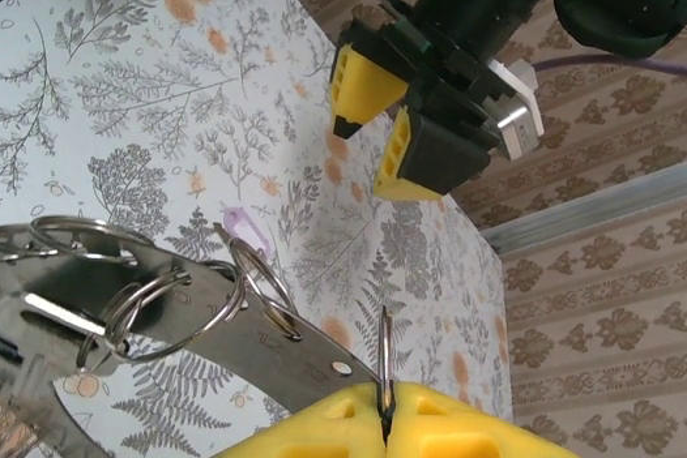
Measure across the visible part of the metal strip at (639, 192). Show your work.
Actual size ≈ 5.4 cm
Opposite edges: (636, 179), (645, 210)
Size in pixels = sqrt((645 - 636)^2 + (210 - 179)^2) = 32 px
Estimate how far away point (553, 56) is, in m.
0.691
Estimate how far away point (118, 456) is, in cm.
25.6
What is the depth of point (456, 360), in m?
0.611
